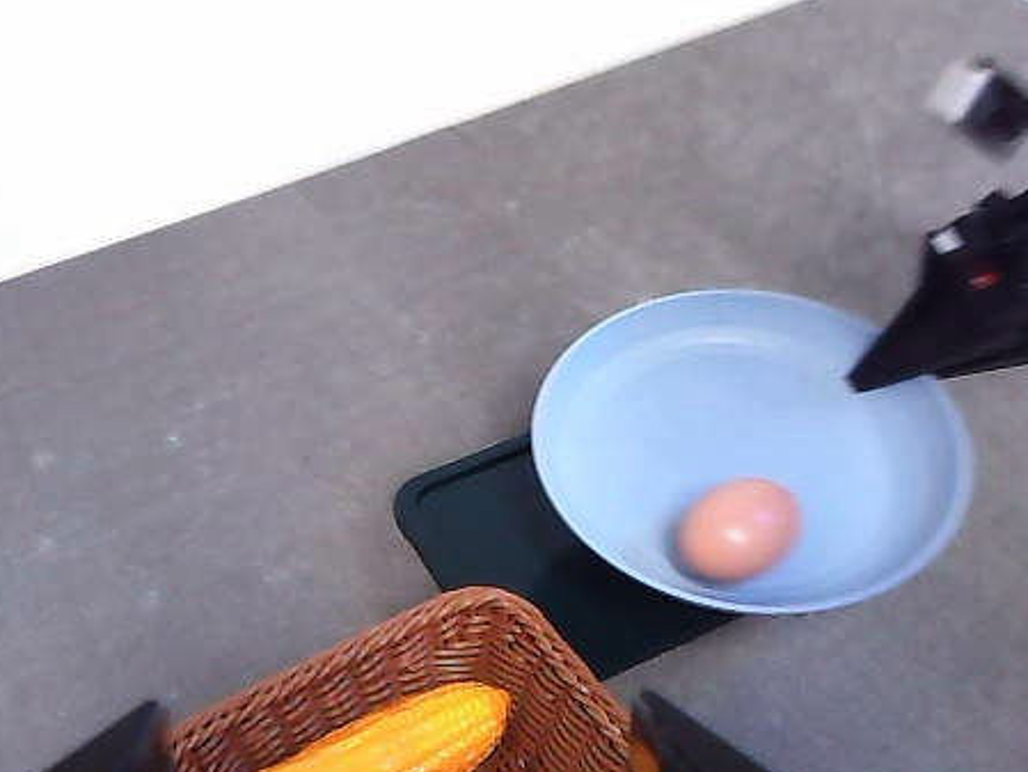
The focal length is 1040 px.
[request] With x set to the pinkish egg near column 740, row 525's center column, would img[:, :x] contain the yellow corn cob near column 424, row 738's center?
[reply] yes
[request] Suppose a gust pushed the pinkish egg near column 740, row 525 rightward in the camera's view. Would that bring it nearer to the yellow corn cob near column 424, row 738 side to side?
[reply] no
